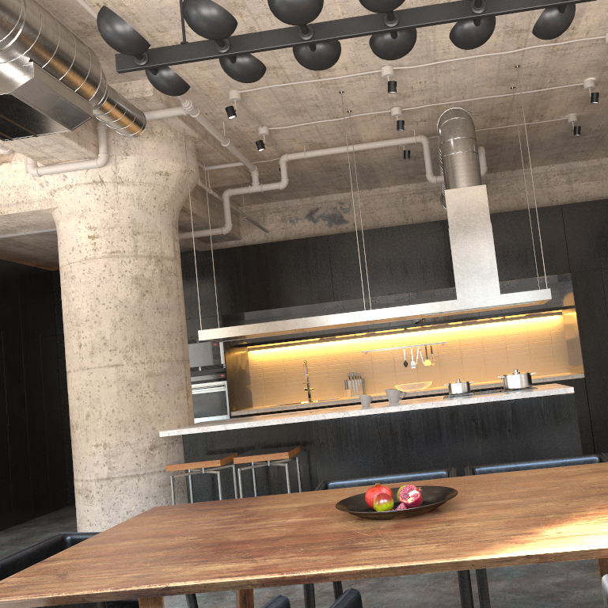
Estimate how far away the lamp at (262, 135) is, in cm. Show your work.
Opposite edges: (264, 125), (260, 151)
Physical size ≈ 26.1 cm
Size in pixels = √((264 − 260)² + (151 − 125)²) = 26 px
Focal length ≈ 700 px
Distance from the camera = focal length × physical size / size in pixels = 700 × 26.1 / 26 = 702.7 cm
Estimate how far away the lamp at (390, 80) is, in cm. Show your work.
Opposite edges: (386, 65), (392, 93)
Physical size ≈ 24.2 cm
Size in pixels = √((392 − 386)² + (93 − 65)²) = 29 px
Distance from the camera = focal length × physical size / size in pixels = 700 × 24.2 / 29 = 584.1 cm
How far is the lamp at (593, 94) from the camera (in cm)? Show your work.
Opposite edges: (588, 78), (595, 104)
Physical size ≈ 25.9 cm
Size in pixels = √((595 − 588)² + (104 − 78)²) = 27 px
Distance from the camera = focal length × physical size / size in pixels = 700 × 25.9 / 27 = 671.5 cm
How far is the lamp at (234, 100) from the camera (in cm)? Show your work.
Opposite edges: (233, 89), (235, 110)
Physical size ≈ 18.3 cm
Size in pixels = √((235 − 233)² + (110 − 89)²) = 21 px
Distance from the camera = focal length × physical size / size in pixels = 700 × 18.3 / 21 = 610.0 cm
